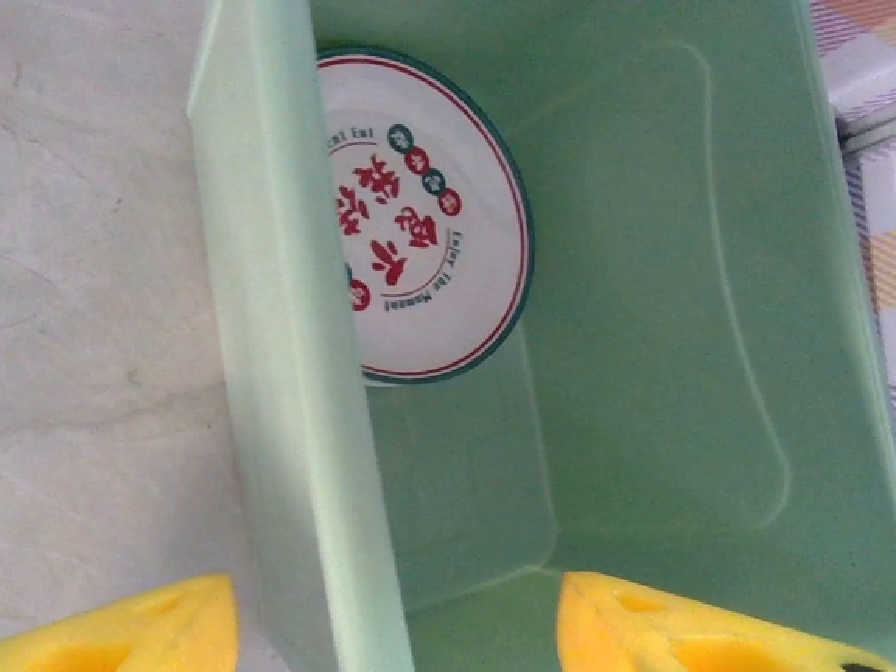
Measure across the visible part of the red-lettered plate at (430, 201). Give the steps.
Real size ≈ 17.2 cm
Opposite edges: (407, 59), (459, 372)
Size in pixels = √((459 - 407)² + (372 - 59)²) = 317 px
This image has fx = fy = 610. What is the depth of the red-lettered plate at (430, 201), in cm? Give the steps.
Distance from the camera = focal length × real size / size in pixels = 610 × 17.2 / 317 = 33.1 cm
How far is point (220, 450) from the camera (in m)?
0.308
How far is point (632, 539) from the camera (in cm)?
35.3
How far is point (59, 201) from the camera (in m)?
0.286
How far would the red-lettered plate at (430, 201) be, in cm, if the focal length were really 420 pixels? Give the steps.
Distance from the camera = focal length × real size / size in pixels = 420 × 17.2 / 317 = 22.8 cm
